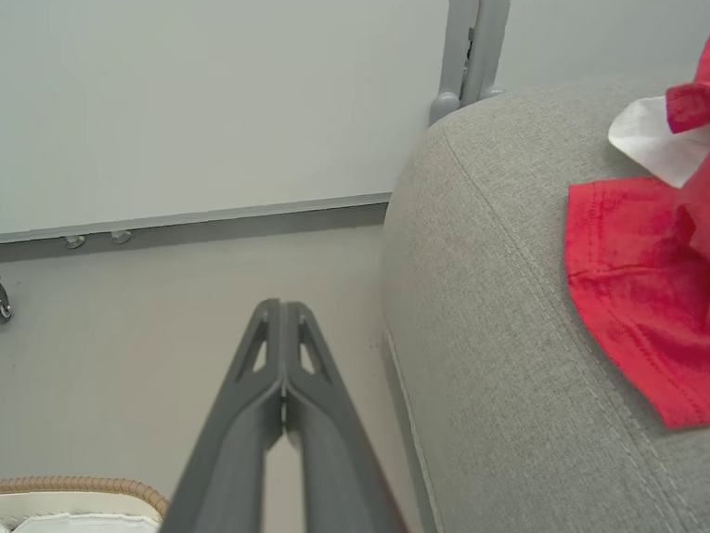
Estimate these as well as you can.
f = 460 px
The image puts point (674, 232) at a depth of 24.2cm.
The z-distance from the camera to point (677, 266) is 23.4cm.
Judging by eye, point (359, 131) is 74.1cm from the camera.
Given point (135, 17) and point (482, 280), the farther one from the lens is point (135, 17).
